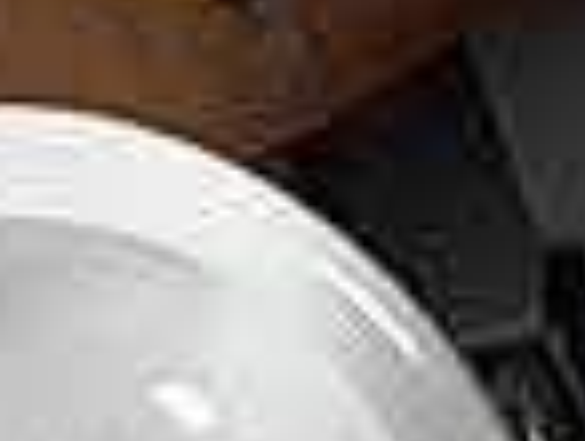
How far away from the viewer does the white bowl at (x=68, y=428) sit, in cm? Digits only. 17.8
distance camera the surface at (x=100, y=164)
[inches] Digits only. 6.0
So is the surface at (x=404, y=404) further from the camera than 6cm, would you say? yes
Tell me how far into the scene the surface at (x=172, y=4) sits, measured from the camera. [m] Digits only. 1.101
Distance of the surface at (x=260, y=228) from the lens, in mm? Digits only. 142
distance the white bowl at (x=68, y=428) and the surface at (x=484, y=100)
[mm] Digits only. 434
